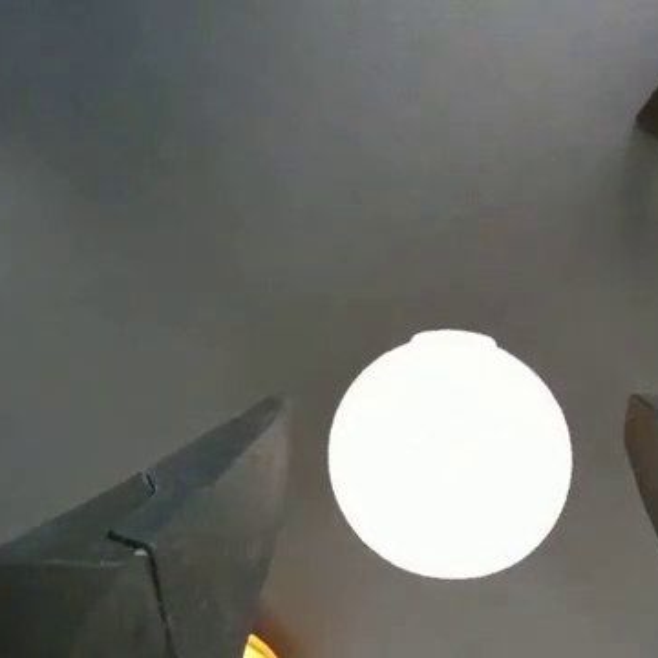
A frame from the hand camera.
What's the vertical misalignment between the gripper heading and the white cap @ 450,454, seen in the wrist cam (cm)?
0.4 centimeters down.
